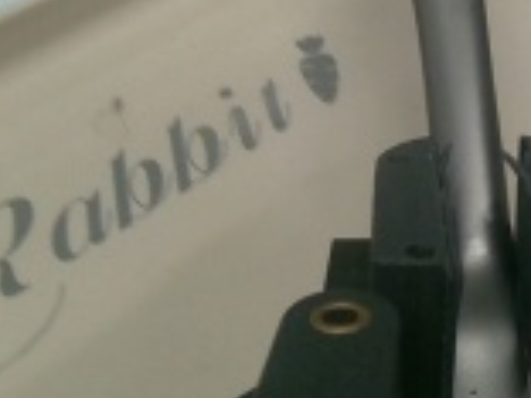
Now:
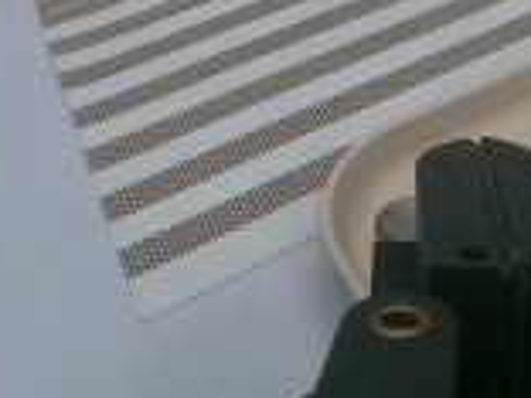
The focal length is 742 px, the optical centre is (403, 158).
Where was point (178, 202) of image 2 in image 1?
out of view
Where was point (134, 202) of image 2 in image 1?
out of view
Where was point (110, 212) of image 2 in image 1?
out of view
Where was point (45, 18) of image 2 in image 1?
out of view
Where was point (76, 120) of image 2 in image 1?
out of view
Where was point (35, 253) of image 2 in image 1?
out of view
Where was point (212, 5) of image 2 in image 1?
out of view
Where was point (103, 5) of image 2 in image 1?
out of view
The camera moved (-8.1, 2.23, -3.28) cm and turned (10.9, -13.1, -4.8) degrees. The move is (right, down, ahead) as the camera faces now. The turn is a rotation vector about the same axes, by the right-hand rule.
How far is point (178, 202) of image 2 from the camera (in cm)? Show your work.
In image 1: out of view, so can't triangulate
Estimated depth ~ 20.5 cm
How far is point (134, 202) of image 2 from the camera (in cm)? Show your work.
In image 1: out of view, so can't triangulate
Estimated depth ~ 20.6 cm
